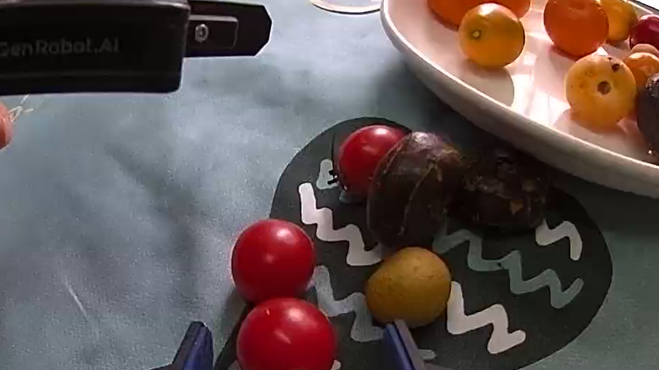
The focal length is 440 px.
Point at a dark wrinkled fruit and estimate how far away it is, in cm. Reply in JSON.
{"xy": [414, 185], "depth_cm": 13.8}
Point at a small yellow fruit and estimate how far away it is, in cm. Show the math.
Position in the image: (410, 288)
Edge pixels: (368, 280), (449, 292)
Apparent size = √((449 − 368)² + (292 − 280)²) = 82 px
Physical size ≈ 2.6 cm
Distance from the camera = focal length × physical size ÷ apparent size = 440 × 2.6 ÷ 82 = 14.0 cm
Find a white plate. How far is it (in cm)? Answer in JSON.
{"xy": [581, 152], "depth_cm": 13.3}
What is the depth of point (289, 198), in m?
0.186
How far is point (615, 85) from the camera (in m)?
0.161
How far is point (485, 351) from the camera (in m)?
0.133
